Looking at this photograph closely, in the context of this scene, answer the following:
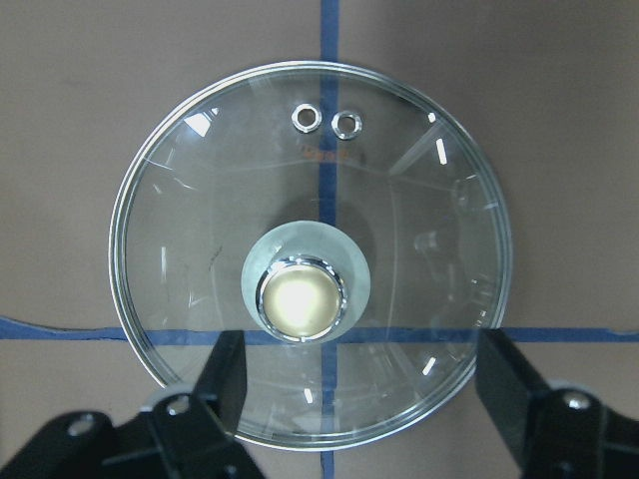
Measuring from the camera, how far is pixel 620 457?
3.72 inches

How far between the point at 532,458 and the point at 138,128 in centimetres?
26.0

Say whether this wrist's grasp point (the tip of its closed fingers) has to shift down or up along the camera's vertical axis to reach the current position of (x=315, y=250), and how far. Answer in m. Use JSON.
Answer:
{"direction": "up", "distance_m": 0.032}

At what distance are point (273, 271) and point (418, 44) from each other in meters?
0.149

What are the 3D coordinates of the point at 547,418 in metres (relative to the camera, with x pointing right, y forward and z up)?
(0.045, 0.096, -0.037)

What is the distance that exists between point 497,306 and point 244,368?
19.1 centimetres

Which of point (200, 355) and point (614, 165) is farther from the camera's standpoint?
point (200, 355)

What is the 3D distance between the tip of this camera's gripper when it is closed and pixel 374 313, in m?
0.134

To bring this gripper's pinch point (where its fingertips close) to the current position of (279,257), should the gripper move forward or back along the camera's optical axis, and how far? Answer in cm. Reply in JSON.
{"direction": "forward", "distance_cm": 6.7}

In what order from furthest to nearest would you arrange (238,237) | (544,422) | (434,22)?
1. (238,237)
2. (434,22)
3. (544,422)

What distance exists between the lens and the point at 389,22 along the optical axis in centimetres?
25.5

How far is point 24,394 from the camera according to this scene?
1.012 ft

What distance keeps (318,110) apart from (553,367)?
0.219 metres

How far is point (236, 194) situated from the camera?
0.909ft

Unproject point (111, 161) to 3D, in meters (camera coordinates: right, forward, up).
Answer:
(-0.127, 0.274, 0.045)

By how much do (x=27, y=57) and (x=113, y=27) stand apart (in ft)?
0.175

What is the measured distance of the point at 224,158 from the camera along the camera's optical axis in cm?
27.3

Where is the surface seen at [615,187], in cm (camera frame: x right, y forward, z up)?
(16.8, 27.2, 3.0)

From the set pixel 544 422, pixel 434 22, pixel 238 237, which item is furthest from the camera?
pixel 238 237

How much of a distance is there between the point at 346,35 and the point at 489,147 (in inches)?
4.03

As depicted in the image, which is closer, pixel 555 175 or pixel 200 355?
pixel 555 175

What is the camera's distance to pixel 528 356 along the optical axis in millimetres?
297

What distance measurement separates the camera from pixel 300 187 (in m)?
0.275

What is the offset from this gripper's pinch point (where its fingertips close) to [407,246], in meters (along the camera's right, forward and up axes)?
(0.037, 0.123, 0.033)

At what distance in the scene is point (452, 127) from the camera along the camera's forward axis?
0.266 m

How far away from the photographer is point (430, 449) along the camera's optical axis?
313 mm

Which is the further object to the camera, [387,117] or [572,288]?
[572,288]
